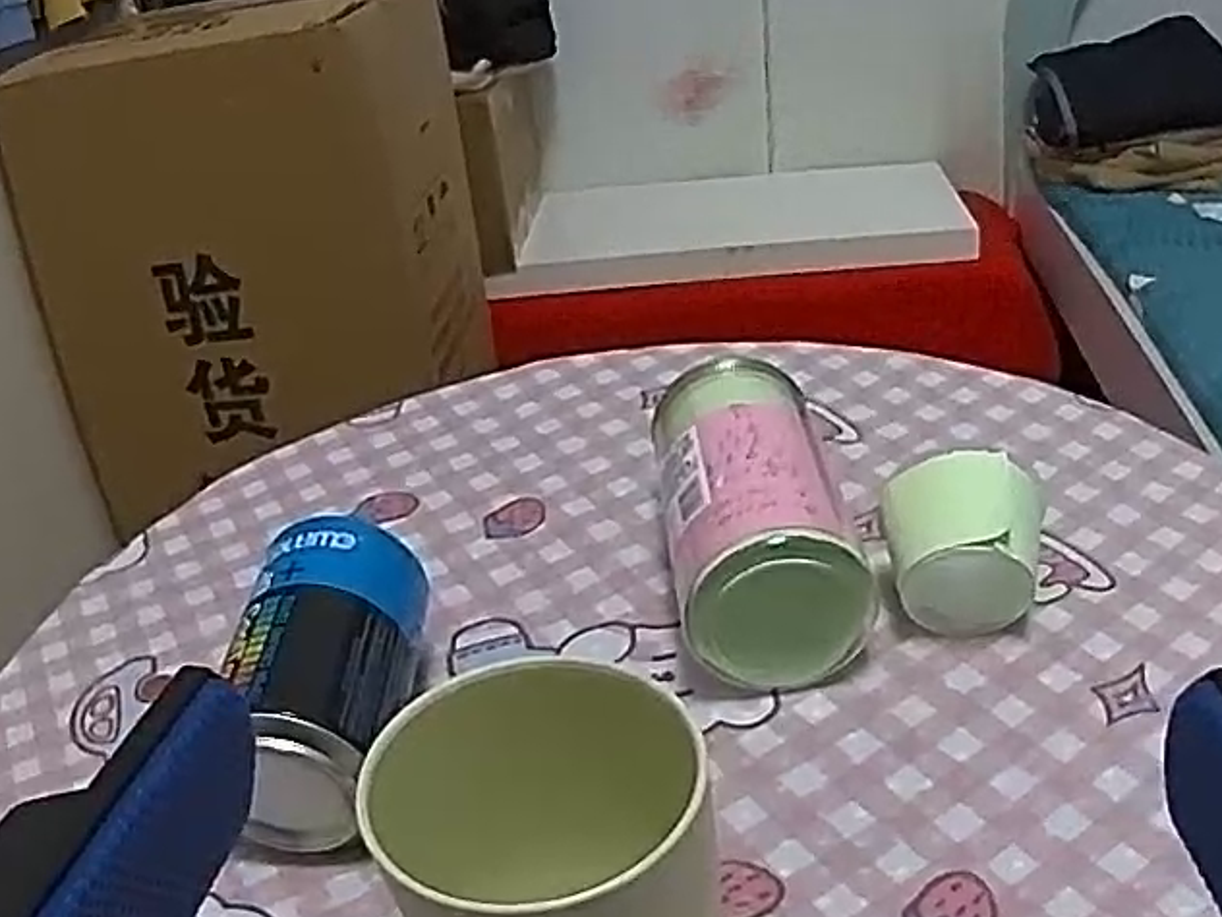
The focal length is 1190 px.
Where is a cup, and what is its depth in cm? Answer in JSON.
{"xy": [540, 836], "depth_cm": 30.1}
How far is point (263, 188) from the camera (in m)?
1.129
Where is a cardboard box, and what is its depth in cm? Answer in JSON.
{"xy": [509, 101], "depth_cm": 164.1}
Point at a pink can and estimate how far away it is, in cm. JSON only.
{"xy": [778, 591], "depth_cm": 39.4}
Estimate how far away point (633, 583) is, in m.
0.482
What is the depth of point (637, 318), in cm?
156.5
